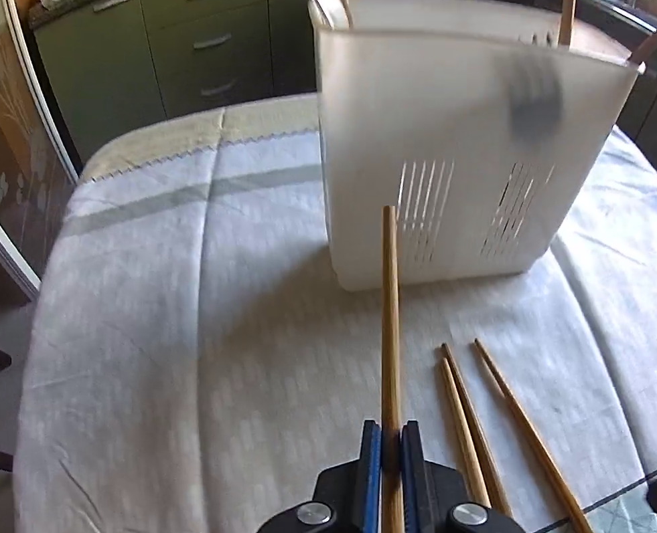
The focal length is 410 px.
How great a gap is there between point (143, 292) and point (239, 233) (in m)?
0.077

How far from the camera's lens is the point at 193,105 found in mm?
1575

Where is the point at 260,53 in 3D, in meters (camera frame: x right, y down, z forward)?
(-0.304, -0.882, 1.528)

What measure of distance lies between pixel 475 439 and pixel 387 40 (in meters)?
0.182

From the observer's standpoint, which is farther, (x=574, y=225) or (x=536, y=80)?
(x=574, y=225)

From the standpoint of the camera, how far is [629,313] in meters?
0.227

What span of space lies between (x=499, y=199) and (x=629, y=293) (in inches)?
5.68

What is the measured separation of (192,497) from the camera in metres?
0.173

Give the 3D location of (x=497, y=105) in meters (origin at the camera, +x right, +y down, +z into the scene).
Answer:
(0.065, -0.067, 0.147)

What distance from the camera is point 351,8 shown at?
0.532ft

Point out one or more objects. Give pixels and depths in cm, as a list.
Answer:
- white slotted utensil holder [459,164]: 17.2 cm

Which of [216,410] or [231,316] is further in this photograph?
[231,316]

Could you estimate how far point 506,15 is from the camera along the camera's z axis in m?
0.166

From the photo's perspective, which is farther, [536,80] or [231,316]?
[231,316]

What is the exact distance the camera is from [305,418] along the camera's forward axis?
0.650ft

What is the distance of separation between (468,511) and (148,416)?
187 mm

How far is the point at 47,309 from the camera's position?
25.3 centimetres

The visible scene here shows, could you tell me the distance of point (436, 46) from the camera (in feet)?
0.413
